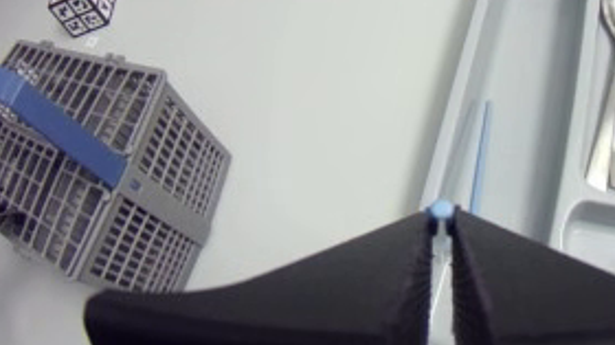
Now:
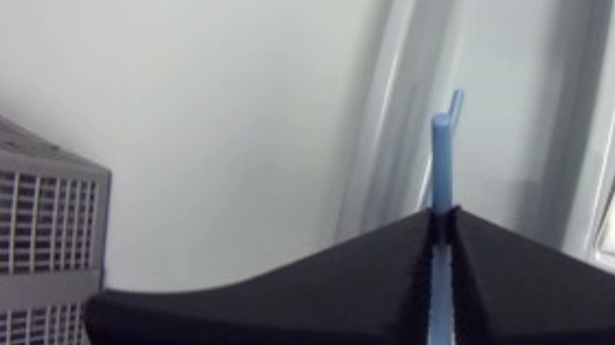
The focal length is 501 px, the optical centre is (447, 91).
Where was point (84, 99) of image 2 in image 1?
[207, 111]
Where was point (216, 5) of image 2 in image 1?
[327, 55]
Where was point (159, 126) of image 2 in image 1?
[278, 127]
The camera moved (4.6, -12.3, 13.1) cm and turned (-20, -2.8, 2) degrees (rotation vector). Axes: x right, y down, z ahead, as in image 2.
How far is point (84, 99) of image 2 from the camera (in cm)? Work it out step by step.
In image 1: (207, 111)
Lens distortion: too large to triangulate
Depth ≈ 26.9 cm
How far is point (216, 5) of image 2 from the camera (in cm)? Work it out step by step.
In image 1: (327, 55)
Lens distortion: too large to triangulate
Depth ≈ 26.6 cm
